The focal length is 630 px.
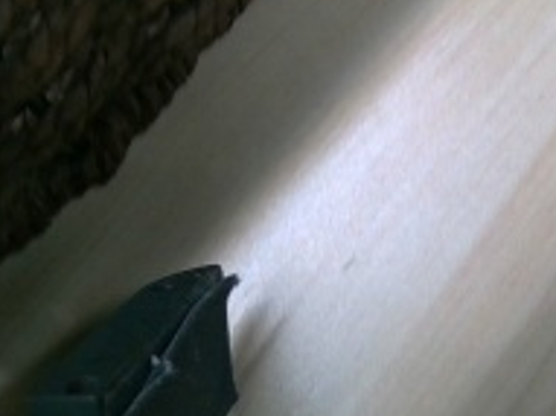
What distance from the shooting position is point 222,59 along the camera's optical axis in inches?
5.17

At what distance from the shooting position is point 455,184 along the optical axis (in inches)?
4.65

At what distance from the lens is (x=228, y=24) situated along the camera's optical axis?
13.0 centimetres

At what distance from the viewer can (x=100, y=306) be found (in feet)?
0.389

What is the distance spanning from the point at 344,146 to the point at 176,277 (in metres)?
0.046

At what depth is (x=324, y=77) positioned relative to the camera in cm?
12.8

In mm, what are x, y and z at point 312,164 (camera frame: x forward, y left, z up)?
(123, -7, 8)

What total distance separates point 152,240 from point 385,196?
0.143 feet

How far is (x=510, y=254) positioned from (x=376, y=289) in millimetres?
26

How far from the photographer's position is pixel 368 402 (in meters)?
0.108

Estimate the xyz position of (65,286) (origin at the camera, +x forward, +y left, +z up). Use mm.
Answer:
(121, 37, -14)

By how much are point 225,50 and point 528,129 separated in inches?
2.43

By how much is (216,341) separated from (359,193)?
44 mm

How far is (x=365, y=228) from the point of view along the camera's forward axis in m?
0.117

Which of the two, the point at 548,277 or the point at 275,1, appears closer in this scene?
the point at 548,277

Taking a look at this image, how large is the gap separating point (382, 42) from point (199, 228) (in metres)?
0.052

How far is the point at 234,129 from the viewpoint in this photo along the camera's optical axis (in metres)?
0.127

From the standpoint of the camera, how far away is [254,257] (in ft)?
0.388

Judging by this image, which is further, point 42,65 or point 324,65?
point 324,65

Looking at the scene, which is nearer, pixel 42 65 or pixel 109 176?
pixel 42 65

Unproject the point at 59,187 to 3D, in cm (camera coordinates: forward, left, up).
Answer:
(11.9, 3.7, 0.3)
